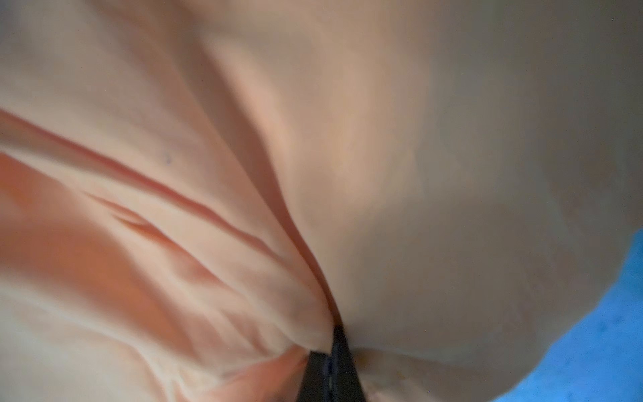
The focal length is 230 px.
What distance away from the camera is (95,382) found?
9.1cm

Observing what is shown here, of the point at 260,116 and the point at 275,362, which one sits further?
the point at 275,362

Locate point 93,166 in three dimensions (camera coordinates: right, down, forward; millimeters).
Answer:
(-66, -11, 64)

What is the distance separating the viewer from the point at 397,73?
6.8cm

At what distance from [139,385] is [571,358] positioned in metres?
0.173

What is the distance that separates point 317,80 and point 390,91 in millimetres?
22

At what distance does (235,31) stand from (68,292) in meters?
0.091

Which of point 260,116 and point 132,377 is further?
point 132,377

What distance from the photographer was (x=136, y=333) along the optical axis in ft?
0.254

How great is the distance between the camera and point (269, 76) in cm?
6.3

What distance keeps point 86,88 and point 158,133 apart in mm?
19

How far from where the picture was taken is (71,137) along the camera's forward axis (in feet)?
0.205

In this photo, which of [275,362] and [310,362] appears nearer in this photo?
[310,362]

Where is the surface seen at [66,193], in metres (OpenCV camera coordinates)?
(-0.081, -0.004, 0.070)

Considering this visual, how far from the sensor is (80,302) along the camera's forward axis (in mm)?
73

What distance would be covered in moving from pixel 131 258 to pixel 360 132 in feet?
0.278

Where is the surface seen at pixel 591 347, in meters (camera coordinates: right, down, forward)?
(0.103, 0.051, 0.087)

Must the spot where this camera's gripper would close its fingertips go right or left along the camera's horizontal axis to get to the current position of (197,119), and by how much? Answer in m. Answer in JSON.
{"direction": "left", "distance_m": 0.035}

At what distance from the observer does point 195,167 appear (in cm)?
6.4

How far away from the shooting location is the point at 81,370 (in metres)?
0.089

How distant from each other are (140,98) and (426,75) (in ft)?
0.266

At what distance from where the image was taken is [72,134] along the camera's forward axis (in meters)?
0.062

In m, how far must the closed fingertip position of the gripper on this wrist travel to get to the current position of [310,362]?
0.021

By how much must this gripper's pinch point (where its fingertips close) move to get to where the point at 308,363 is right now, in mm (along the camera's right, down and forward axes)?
(-5, -3, -21)
